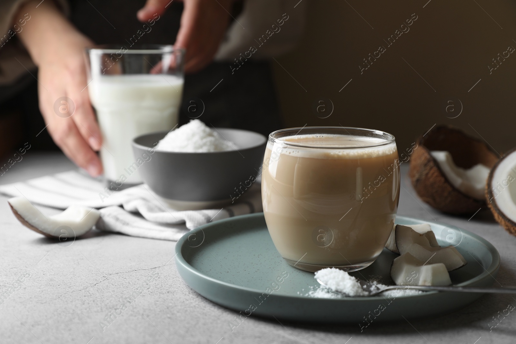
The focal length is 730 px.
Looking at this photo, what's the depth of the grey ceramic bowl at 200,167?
60.4 cm
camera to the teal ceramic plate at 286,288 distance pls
46.6 cm
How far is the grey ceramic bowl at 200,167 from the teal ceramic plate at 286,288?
17.1 cm
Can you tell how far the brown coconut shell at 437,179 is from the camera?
61.3 cm
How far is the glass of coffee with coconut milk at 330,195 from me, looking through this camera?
47.3 cm
